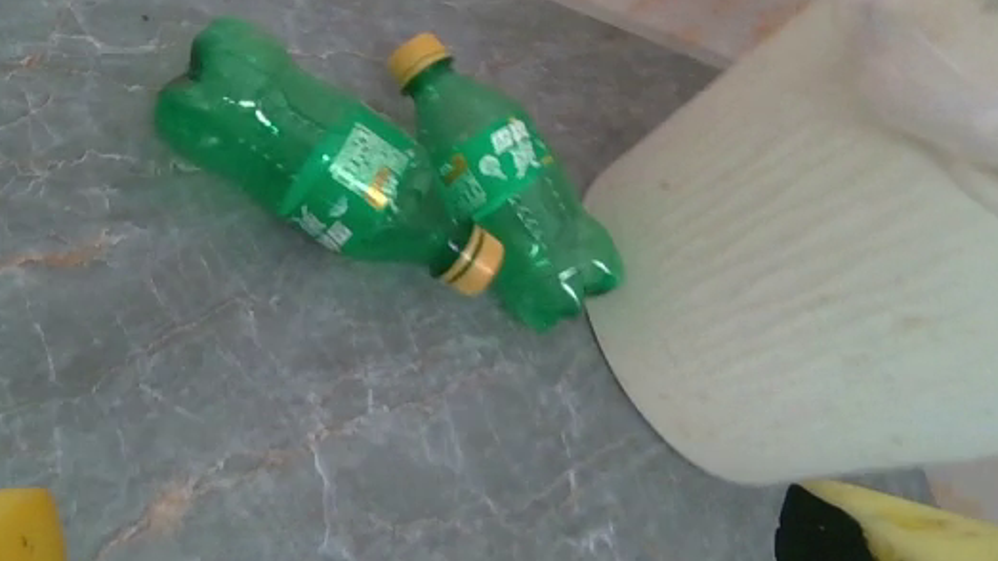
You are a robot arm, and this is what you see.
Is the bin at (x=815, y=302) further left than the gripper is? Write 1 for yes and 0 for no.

0

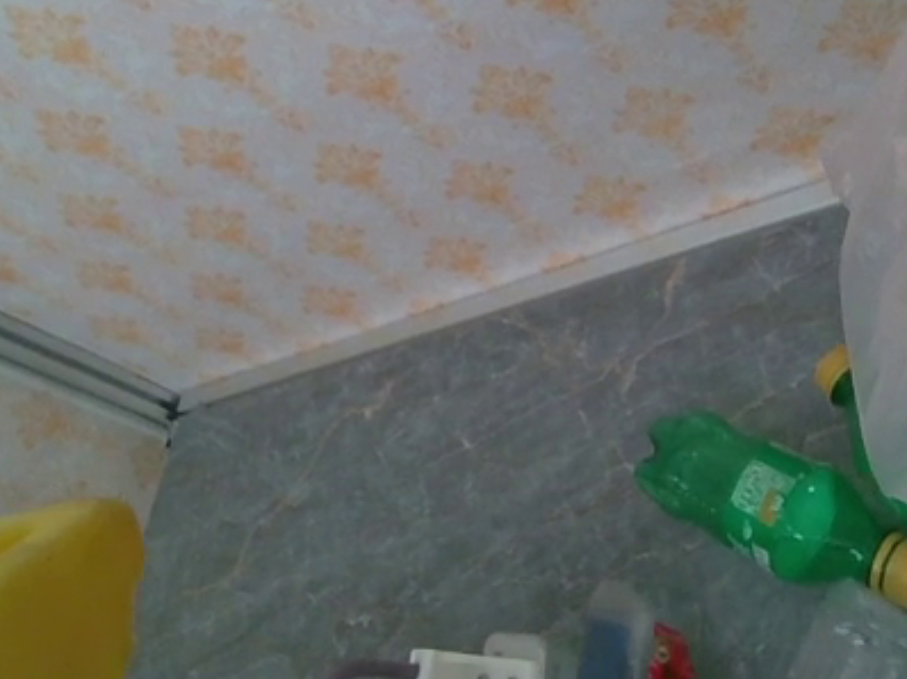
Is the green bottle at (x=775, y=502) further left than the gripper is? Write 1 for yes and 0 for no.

0

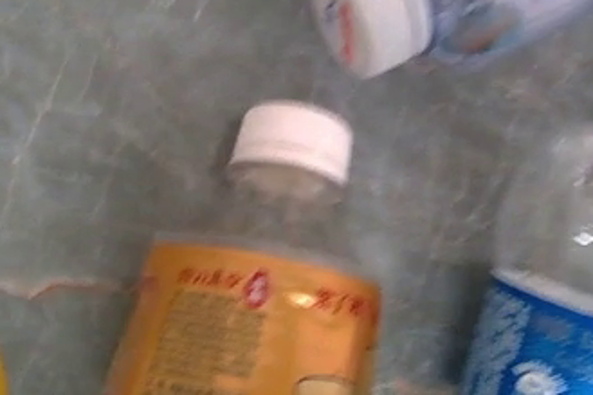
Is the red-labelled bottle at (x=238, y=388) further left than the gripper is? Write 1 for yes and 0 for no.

1

